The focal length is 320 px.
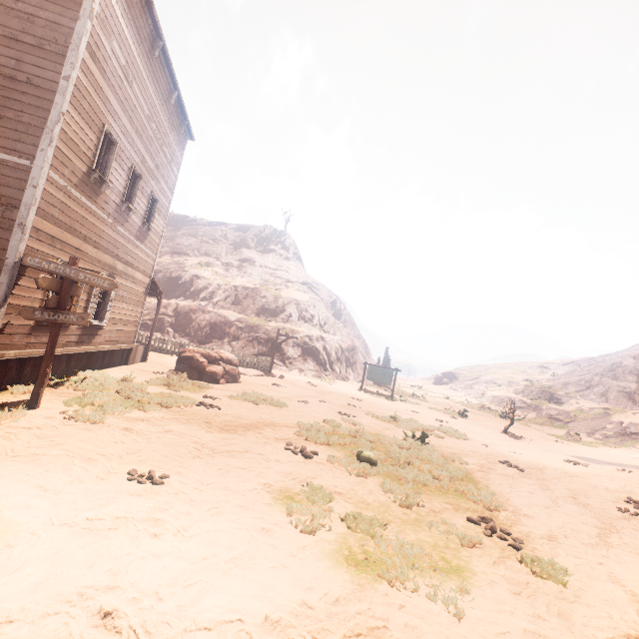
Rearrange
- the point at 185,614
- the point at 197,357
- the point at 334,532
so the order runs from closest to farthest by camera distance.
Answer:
the point at 185,614 < the point at 334,532 < the point at 197,357

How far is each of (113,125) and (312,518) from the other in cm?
1098

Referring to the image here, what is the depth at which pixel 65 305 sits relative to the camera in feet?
22.2

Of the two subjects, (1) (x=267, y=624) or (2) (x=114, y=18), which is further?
(2) (x=114, y=18)

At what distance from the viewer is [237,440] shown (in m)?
7.41

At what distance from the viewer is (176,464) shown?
18.6 feet

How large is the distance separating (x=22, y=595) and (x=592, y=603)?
636 cm

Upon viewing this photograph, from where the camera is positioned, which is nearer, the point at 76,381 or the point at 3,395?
the point at 3,395

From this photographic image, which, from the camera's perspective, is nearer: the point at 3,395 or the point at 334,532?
the point at 334,532

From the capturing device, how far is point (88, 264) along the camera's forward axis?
30.5ft

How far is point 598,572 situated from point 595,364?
1476 inches

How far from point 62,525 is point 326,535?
3165mm

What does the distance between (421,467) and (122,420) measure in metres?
7.25

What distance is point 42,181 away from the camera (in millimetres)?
6820

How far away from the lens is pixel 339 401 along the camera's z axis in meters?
16.2

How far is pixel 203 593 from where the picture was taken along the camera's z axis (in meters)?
3.08

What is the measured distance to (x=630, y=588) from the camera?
4.70m

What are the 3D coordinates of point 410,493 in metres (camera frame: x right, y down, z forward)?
(1.79, 3.41, 6.25)

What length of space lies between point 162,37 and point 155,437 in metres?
12.0

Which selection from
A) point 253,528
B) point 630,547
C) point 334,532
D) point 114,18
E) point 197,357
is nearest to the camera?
point 253,528

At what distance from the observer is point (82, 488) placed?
438cm

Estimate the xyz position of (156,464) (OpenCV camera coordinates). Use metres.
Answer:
(-2.81, 2.50, 5.49)

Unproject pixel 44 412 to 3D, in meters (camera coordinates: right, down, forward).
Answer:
(-5.57, 1.89, 6.46)
